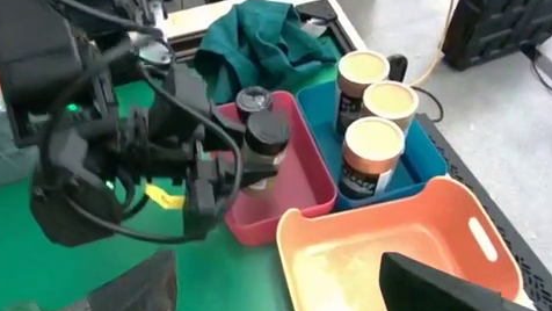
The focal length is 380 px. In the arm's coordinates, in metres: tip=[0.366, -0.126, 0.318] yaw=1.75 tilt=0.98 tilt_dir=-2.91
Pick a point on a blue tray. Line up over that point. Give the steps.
Blue tray: at (415, 165)
Where the gripper would land: below the image
Error right in the image ≈ 0.177 m
Error up in the image ≈ 0.262 m
Image right, in the arm's axes = (cos(yaw), sin(yaw)) = (cos(1.75), sin(1.75)) = (-0.178, 0.984)
Image up, in the arm's axes = (-sin(yaw), cos(yaw)) = (-0.984, -0.178)
Move = error right * image right + error up * image up = 0.177 * (-0.178, 0.984) + 0.262 * (-0.984, -0.178) = (-0.289, 0.128) m
Target = tip + move = (0.366, -0.126) + (-0.289, 0.128) = (0.077, 0.002) m
Length of the move = sqrt((-0.289)^2 + 0.128^2) = 0.316 m
Lined up already (within 0.02 m)? 0.316 >= 0.02, so no
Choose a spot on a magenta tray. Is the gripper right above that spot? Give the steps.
Magenta tray: at (305, 181)
Where the gripper would land: below the image
Error right in the image ≈ 0.043 m
Error up in the image ≈ 0.266 m
Image right, in the arm's axes = (cos(yaw), sin(yaw)) = (cos(1.75), sin(1.75)) = (-0.178, 0.984)
Image up, in the arm's axes = (-sin(yaw), cos(yaw)) = (-0.984, -0.178)
Move = error right * image right + error up * image up = 0.043 * (-0.178, 0.984) + 0.266 * (-0.984, -0.178) = (-0.269, -0.005) m
Target = tip + move = (0.366, -0.126) + (-0.269, -0.005) = (0.097, -0.131) m
Length of the move = sqrt((-0.269)^2 + (-0.005)^2) = 0.269 m
Lined up (within 0.02 m)? 0.269 >= 0.02, so no
